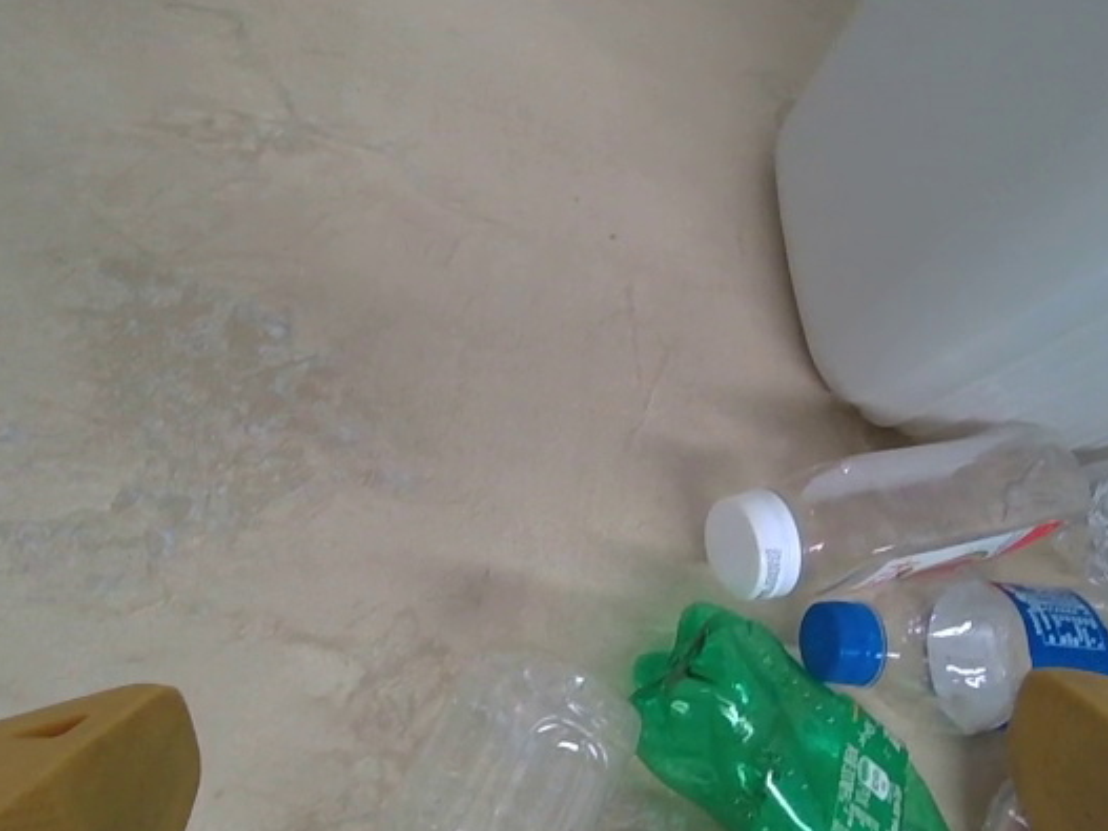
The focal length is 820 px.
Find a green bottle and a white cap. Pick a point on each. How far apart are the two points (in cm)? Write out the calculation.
Green bottle: pixel (785, 760), depth ≈ 26.7 cm
White cap: pixel (751, 535), depth ≈ 29.2 cm
Offset across the image ≈ 7.0 cm
Depth offset = 29.2 - 26.7 = 2.5 cm
Straight-line distance = sqrt(offset across the image^2 + depth offset^2) = sqrt(7.0^2 + 2.5^2) = 7.4 cm
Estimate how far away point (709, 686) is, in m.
0.265
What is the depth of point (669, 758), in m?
0.271
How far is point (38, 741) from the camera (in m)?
0.077
